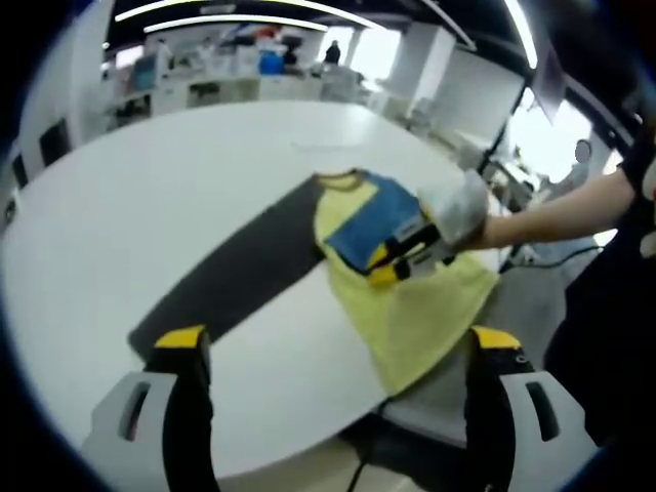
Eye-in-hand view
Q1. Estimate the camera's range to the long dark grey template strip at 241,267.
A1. 0.289 metres

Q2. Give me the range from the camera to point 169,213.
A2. 0.311 metres

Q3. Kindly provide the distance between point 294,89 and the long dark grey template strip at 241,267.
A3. 2.494 metres

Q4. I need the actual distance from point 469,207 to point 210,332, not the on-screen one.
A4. 0.324 metres

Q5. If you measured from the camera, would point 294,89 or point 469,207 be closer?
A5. Point 469,207

